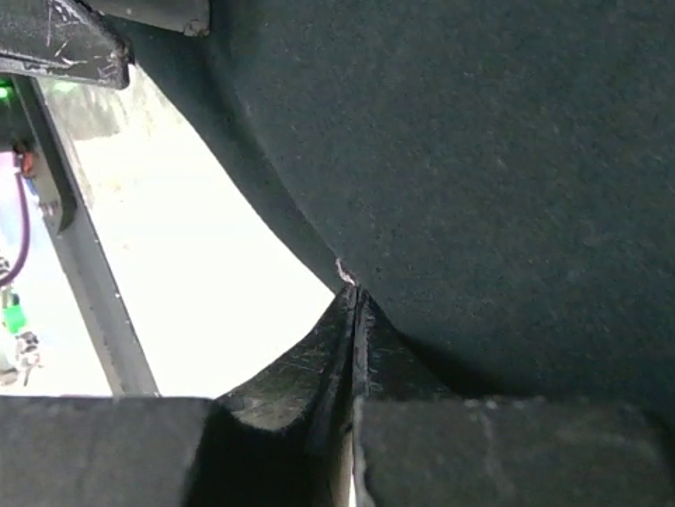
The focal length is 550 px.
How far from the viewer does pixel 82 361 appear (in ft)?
1.854

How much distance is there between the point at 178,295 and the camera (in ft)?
0.968

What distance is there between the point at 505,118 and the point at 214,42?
3.99 inches

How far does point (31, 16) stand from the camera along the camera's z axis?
0.415 ft

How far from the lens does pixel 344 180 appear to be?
0.134 metres

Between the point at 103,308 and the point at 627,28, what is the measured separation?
0.425 meters

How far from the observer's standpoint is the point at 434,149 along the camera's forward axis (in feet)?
0.364

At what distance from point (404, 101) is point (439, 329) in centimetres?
4.9

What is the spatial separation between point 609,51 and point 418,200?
4.8 cm

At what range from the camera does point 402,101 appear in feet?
0.377

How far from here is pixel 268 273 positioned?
0.681 feet

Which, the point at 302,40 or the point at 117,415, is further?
the point at 302,40

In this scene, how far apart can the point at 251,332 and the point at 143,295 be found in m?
0.136

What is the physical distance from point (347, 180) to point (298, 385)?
0.062 m

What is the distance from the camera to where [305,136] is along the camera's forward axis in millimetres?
142

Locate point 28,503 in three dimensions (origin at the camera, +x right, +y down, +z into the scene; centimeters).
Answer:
(-1.7, 1.4, 3.2)

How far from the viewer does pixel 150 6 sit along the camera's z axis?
16.3 centimetres

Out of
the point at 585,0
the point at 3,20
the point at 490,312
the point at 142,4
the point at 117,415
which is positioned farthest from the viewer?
the point at 142,4

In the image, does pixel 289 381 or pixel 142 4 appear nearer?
pixel 289 381

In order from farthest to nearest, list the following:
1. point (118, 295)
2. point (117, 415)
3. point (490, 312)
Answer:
point (118, 295), point (490, 312), point (117, 415)

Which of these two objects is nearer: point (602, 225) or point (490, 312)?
point (602, 225)

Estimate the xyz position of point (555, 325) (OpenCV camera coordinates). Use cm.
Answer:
(3.9, 1.3, 9.8)

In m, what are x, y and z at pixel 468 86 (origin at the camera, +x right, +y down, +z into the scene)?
(0.025, -0.031, 0.101)
